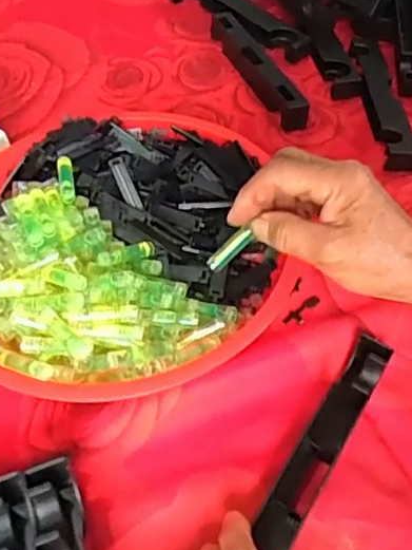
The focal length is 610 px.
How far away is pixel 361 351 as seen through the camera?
16.31 inches

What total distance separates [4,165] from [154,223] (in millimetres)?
138

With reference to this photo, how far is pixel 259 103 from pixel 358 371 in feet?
1.039

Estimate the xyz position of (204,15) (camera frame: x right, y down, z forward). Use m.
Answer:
(-0.002, -0.321, 0.731)

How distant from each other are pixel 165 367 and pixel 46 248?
114 millimetres

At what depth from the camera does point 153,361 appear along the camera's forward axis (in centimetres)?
36.3

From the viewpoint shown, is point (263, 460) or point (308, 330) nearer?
point (263, 460)

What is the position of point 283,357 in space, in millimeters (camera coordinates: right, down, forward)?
(54, 56, 432)

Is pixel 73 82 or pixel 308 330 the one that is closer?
pixel 308 330

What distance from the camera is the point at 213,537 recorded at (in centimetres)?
37.8

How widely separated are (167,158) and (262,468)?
0.226 meters

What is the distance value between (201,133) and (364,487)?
0.281m

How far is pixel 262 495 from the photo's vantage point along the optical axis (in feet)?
1.266

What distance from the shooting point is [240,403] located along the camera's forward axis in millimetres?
422

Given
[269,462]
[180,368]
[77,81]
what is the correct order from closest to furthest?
[180,368] → [269,462] → [77,81]

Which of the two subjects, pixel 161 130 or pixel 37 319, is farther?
pixel 161 130

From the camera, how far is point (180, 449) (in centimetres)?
40.5

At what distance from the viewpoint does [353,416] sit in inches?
16.22

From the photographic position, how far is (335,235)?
0.332 metres

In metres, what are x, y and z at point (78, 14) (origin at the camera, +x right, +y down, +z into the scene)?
(-0.169, -0.343, 0.785)

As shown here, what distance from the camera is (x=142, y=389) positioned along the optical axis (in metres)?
0.357

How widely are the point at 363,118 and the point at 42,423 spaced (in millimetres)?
412

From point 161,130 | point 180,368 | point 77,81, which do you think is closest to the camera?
point 180,368
